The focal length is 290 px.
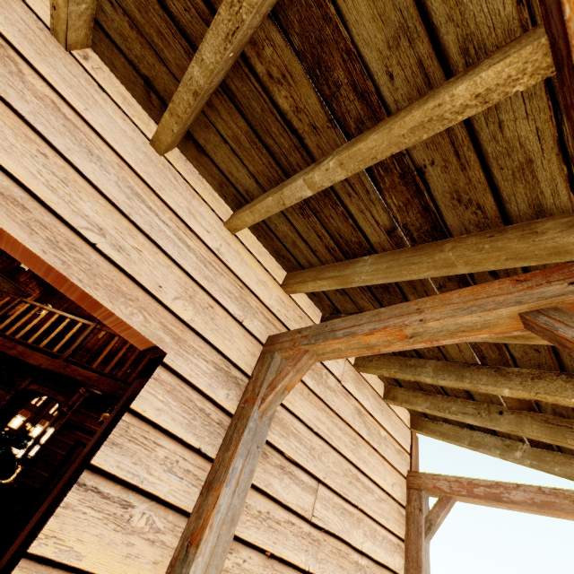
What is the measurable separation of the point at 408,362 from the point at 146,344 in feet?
7.08

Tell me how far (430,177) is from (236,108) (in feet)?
3.57

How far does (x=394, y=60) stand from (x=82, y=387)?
24.7ft

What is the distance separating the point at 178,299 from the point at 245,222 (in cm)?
70

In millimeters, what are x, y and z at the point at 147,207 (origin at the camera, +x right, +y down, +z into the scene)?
(-857, -488, 1764)

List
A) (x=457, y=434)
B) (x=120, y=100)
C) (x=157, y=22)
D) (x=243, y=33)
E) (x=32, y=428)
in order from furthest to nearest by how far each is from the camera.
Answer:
(x=32, y=428) > (x=457, y=434) > (x=120, y=100) > (x=157, y=22) > (x=243, y=33)

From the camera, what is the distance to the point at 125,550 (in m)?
1.23

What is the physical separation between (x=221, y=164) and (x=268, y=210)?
0.52 metres

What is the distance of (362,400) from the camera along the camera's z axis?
9.62 feet

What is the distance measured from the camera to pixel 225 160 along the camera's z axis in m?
1.93

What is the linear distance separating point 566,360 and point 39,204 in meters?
3.02

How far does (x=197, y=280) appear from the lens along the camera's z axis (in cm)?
188

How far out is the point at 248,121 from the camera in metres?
1.60

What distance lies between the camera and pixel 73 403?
237 inches

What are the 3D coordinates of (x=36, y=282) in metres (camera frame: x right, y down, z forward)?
(-8.58, -0.17, 9.82)

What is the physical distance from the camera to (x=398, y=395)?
10.3 feet

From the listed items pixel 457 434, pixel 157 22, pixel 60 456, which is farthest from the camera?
pixel 60 456

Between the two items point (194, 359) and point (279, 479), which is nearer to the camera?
point (194, 359)

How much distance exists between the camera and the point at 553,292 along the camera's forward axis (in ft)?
3.55

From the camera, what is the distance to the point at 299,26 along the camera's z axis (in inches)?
45.5

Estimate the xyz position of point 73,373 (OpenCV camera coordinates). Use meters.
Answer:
(-4.51, 1.83, 6.07)

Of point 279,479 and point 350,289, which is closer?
point 279,479

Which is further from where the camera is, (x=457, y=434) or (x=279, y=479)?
(x=457, y=434)
